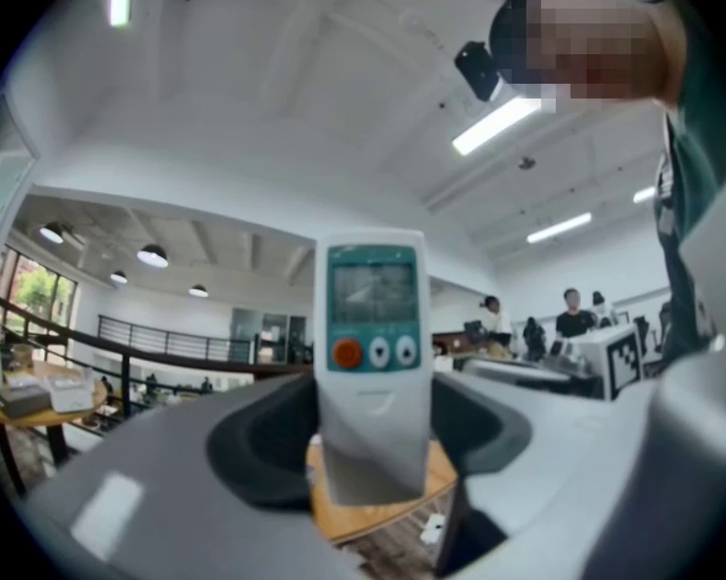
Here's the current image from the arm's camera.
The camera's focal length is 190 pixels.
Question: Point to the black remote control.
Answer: not in this picture

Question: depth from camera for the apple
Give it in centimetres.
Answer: no apple visible

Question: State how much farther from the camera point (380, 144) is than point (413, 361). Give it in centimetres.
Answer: roughly 198 centimetres

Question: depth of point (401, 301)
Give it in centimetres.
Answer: roughly 9 centimetres

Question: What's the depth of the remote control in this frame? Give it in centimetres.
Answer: roughly 9 centimetres

